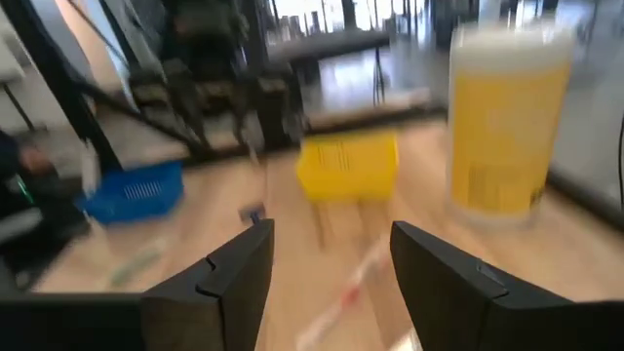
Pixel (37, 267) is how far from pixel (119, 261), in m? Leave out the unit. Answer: 0.145
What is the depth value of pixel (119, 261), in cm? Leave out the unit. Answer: 45.6
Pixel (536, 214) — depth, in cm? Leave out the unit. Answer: 38.2
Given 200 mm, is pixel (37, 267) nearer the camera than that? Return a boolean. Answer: false
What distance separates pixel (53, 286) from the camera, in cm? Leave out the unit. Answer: 43.7
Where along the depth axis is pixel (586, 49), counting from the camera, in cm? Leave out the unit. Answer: 346.8
